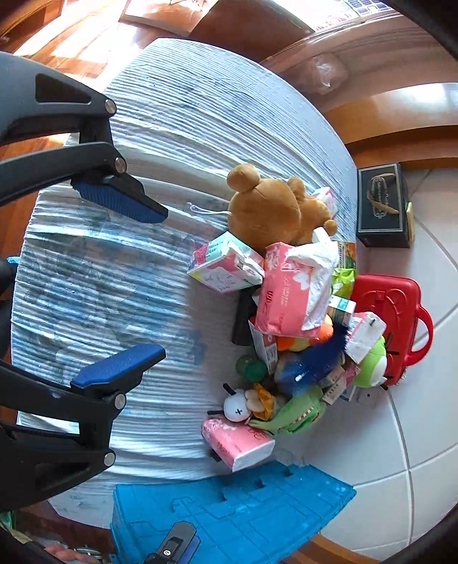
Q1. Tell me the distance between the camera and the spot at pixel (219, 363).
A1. around 0.354 m

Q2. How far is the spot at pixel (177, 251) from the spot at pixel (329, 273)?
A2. around 0.212 m

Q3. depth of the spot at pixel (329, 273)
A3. around 0.256 m

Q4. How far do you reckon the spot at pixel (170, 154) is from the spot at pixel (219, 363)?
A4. around 0.348 m

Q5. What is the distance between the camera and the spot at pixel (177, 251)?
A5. around 0.305 m

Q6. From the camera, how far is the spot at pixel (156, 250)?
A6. around 0.289 m

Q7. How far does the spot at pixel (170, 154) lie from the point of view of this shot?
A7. around 0.284 m

